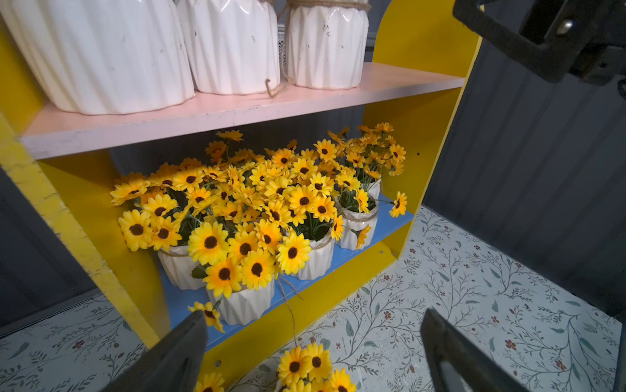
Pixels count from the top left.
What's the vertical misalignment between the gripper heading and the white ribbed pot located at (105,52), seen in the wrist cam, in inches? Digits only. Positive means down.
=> -4
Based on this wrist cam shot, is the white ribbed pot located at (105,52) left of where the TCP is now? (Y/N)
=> Y
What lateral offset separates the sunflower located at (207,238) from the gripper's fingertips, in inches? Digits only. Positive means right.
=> -4
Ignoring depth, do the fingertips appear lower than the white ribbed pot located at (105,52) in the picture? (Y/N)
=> Y
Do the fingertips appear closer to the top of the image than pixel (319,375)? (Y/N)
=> Y
